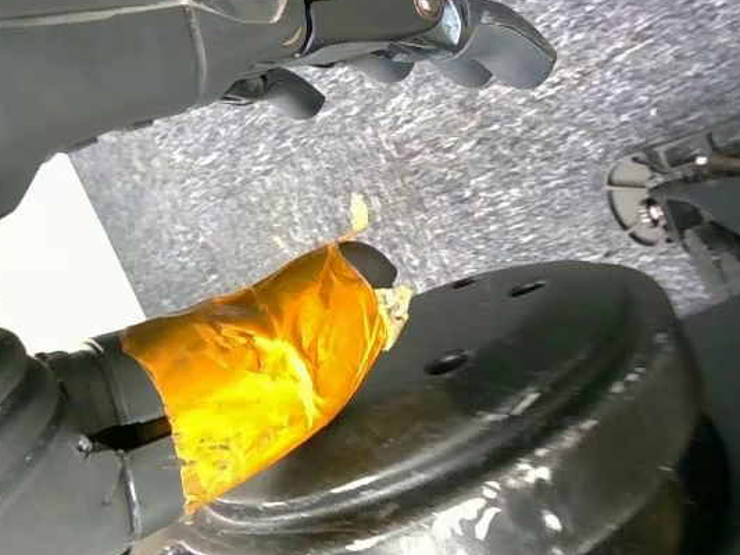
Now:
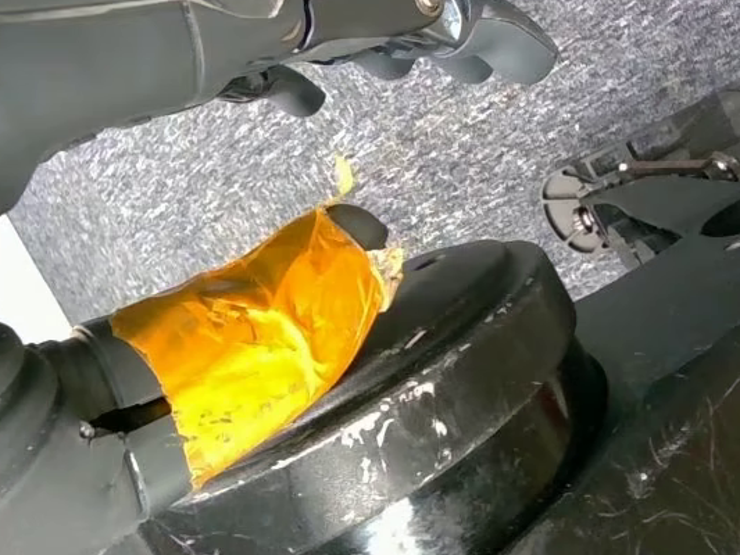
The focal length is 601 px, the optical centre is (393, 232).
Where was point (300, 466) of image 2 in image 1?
[378, 550]
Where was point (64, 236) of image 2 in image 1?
[117, 175]
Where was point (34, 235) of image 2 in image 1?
[89, 171]
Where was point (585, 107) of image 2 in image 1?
[665, 91]
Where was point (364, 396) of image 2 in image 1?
[464, 473]
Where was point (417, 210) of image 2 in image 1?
[471, 183]
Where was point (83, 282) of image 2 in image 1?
[133, 222]
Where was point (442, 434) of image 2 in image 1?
[553, 530]
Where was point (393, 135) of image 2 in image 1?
[454, 103]
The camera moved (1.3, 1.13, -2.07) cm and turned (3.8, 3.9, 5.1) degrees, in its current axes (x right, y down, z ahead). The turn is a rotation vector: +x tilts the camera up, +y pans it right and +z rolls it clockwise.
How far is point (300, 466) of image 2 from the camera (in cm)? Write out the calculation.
Match in image 1: (378, 550)
Lens distortion: small
Without the rotation = (378, 550) rotated by (-3.8, -3.9, -5.1) degrees = (367, 606)
Disparity in y = 606 - 466 = 140 px
Pixels from centre = 606 - 232 = 374 px
Depth = (focal length * move down - pixels from centre * move ahead) / disparity = (601 * 1.13 - 374 * (-2.07)) / 140 = (679.13 - (-774.18)) / 140 = 1453.31 / 140 = 10.4 cm
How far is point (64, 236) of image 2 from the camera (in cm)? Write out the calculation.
Match in image 1: (117, 175)
Lens distortion: small
Without the rotation = (117, 175) rotated by (-3.8, -3.9, -5.1) degrees = (64, 241)
Disparity in y = 241 - 236 = 5 px, too small to triangulate
Depth by eye: about 135.0 cm
